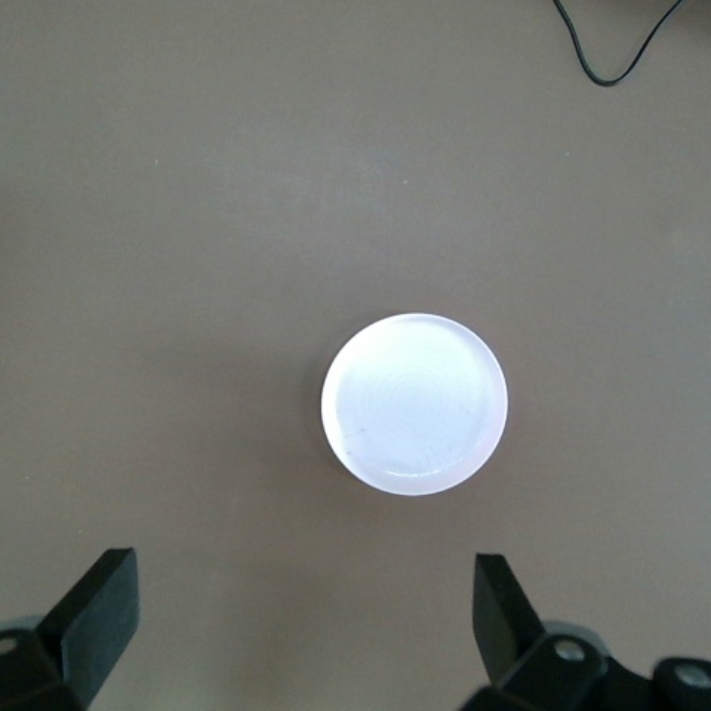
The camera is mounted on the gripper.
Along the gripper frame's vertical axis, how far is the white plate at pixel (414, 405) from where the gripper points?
3.7 centimeters down.
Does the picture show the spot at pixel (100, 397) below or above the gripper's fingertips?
Above.
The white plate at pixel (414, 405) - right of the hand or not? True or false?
true
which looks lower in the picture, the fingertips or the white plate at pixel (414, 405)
The fingertips.
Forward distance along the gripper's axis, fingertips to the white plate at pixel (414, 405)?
Roughly 41.6 centimeters.
